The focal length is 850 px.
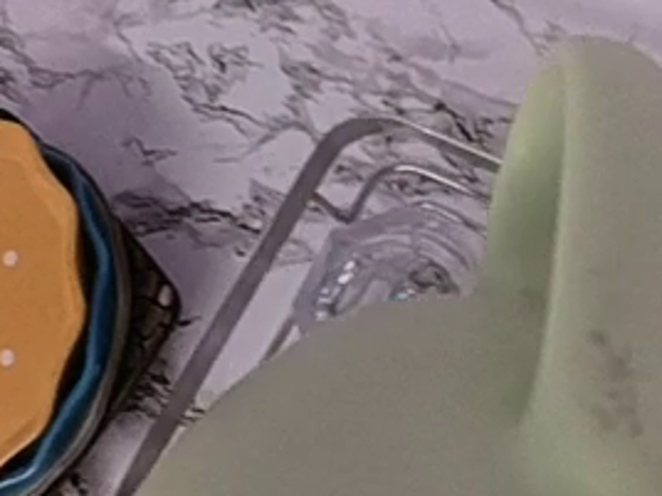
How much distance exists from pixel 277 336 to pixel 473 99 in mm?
142

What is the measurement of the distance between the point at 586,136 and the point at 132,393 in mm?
358

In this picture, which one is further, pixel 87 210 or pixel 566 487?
pixel 87 210

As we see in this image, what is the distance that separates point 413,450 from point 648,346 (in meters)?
0.02

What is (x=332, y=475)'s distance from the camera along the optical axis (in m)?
0.07

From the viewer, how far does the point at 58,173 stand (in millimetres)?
391

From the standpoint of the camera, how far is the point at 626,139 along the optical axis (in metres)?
0.07

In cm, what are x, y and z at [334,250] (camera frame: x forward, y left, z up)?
(39.2, -0.2, -0.1)

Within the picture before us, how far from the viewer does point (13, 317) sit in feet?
1.25

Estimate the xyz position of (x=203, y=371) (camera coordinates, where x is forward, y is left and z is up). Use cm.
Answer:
(39.6, 6.0, -5.8)

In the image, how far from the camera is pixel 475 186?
37.8cm

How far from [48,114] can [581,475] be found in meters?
0.47

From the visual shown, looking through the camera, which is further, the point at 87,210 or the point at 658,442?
the point at 87,210

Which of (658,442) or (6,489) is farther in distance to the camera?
(6,489)

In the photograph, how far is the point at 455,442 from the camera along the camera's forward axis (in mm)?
66

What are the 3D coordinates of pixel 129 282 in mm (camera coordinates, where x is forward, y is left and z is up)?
(389, 94, -16)

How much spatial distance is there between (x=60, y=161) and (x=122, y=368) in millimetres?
103

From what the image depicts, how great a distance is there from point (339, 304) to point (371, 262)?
0.078ft

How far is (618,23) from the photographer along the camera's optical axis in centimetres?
37.7

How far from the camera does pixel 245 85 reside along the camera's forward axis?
435mm

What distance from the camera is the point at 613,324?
60 mm
